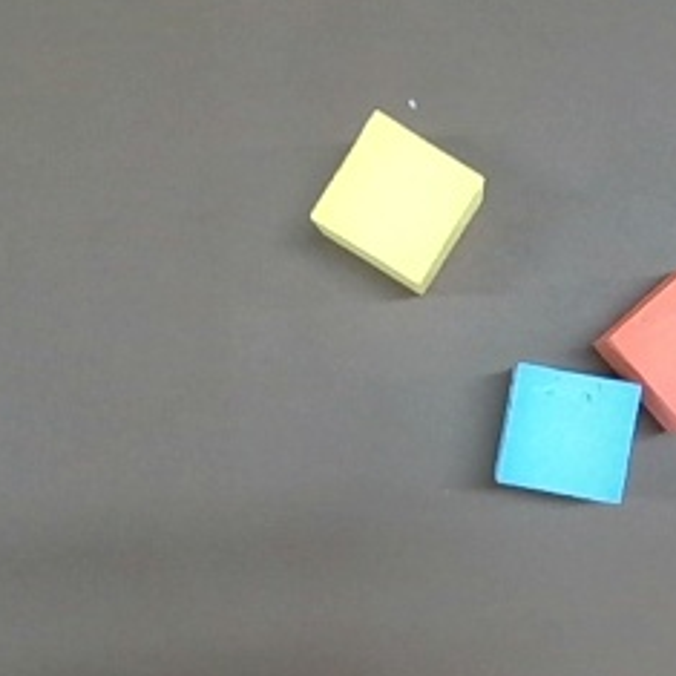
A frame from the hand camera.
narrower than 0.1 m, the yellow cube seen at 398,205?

yes

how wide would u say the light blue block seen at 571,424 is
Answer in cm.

6.2 cm

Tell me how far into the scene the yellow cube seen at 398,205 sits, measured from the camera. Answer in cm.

52.7 cm

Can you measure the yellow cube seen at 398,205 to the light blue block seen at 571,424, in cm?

13.2 cm

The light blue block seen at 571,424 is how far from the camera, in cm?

53.5 cm

